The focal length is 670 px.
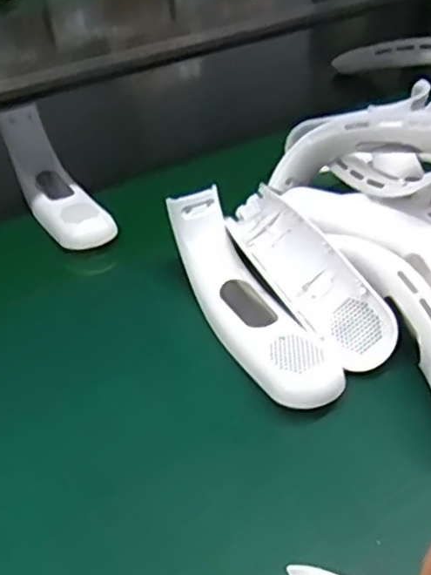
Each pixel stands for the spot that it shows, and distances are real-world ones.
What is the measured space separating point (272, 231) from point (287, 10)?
1.668 meters

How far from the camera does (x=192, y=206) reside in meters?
0.520

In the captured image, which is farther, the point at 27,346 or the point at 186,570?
the point at 27,346

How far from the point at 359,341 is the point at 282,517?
0.141 metres

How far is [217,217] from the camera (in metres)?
0.521

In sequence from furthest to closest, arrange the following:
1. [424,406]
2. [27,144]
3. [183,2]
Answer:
[183,2], [27,144], [424,406]

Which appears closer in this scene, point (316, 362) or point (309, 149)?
point (316, 362)

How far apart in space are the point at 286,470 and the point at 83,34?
1777 mm

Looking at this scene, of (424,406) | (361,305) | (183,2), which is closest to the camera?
(424,406)

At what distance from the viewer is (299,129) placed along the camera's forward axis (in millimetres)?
658

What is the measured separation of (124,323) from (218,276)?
0.261 feet

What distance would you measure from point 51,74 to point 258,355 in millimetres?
1750

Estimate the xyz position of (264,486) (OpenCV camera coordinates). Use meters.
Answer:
(0.029, 0.118, 0.385)

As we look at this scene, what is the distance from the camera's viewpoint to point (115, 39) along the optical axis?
1.960 metres

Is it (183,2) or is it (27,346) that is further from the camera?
(183,2)

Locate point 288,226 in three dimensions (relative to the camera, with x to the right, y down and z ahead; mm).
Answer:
(56, -46, 508)

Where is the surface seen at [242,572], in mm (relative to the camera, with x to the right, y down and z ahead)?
(14, 152, 343)

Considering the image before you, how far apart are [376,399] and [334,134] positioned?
0.240 metres

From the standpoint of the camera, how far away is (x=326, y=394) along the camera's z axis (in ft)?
1.371

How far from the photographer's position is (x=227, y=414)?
16.30 inches

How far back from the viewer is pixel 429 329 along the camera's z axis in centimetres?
41.7

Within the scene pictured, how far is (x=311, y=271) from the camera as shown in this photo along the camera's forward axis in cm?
49.0

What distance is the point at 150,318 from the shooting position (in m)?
0.476
